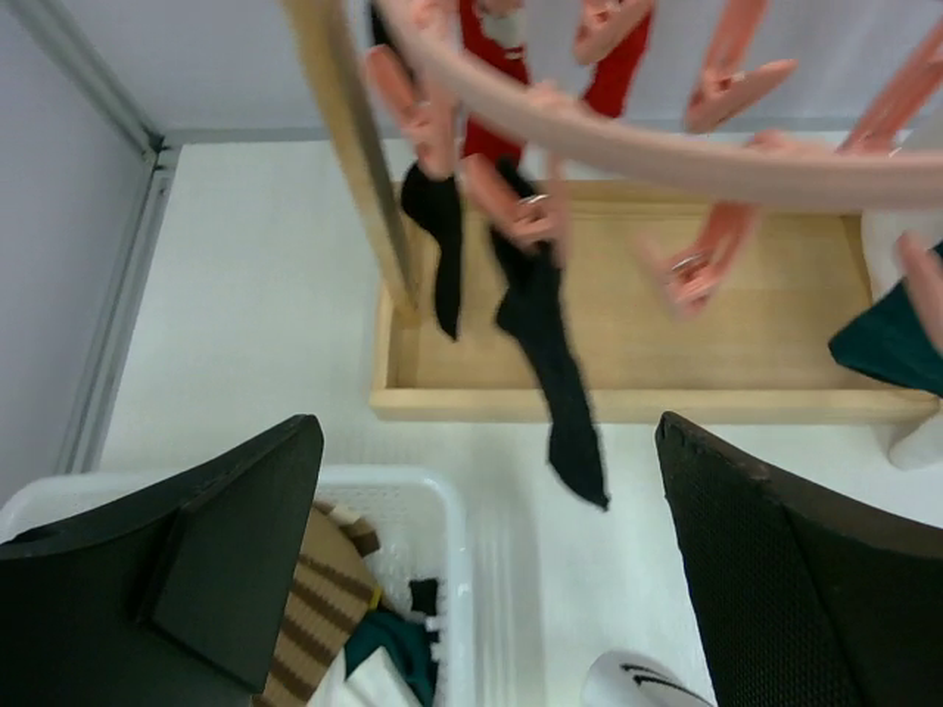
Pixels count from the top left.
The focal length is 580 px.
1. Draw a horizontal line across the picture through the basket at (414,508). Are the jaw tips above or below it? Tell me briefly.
The jaw tips appear above the basket at (414,508) in the picture.
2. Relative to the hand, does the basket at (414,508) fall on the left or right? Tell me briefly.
The side of the gripper that the basket at (414,508) is on is the left.
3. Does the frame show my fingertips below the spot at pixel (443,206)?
Yes.
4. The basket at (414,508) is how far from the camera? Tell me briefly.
The camera sees the basket at (414,508) at a depth of 45.5 centimetres.
